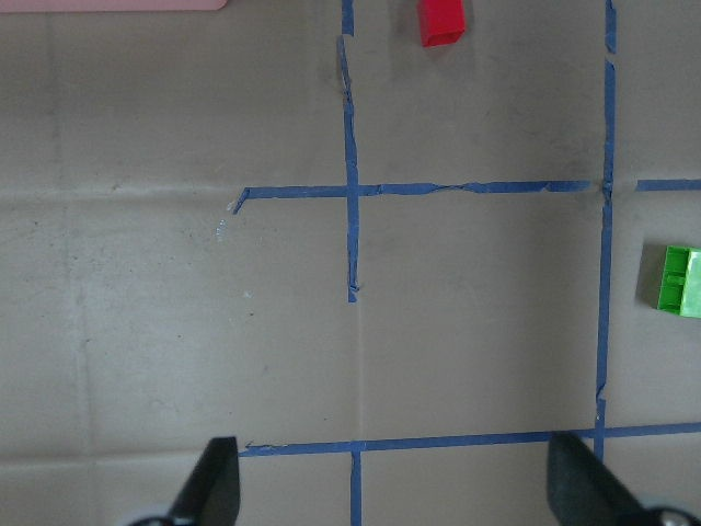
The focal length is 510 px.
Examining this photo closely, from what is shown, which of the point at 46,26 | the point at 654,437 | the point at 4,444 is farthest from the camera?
the point at 654,437

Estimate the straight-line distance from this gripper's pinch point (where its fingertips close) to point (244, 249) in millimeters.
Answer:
325

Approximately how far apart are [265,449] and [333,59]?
36.1 cm

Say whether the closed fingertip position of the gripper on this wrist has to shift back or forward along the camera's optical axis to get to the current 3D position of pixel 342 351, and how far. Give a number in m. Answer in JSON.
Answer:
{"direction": "forward", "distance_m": 0.314}

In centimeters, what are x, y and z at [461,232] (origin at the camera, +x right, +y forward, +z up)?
(10.0, 46.9, 2.8)

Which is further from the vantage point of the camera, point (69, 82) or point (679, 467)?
point (679, 467)

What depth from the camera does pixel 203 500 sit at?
4.46 inches

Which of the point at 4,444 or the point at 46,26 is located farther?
the point at 4,444

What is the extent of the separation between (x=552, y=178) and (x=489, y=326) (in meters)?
0.15

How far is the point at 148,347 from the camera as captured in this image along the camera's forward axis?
46.2 centimetres

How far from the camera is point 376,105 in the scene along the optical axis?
452 millimetres

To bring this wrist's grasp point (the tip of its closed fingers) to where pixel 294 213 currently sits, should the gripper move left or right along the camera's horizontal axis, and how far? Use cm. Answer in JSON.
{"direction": "left", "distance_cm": 6.4}

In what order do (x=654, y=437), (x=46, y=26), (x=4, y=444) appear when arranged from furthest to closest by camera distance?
(x=654, y=437), (x=4, y=444), (x=46, y=26)

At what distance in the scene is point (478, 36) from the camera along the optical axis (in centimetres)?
45.2

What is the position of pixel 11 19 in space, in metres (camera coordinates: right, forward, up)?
(-0.287, 0.424, 0.205)

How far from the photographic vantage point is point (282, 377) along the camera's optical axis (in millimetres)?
473

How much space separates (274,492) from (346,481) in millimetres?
69

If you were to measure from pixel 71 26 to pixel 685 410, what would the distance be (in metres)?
0.67

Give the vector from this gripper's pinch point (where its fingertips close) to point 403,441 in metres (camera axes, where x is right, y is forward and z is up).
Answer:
(0.037, 0.327, -0.112)

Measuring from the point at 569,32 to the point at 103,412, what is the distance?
54.5cm

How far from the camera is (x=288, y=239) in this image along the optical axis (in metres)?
0.46

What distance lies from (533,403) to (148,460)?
1.209 ft

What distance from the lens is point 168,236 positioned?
452 millimetres

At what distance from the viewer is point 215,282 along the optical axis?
18.08 inches

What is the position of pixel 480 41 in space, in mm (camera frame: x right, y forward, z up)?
(113, 453, 197)

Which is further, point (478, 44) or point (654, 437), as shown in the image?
point (654, 437)

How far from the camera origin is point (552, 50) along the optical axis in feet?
1.50
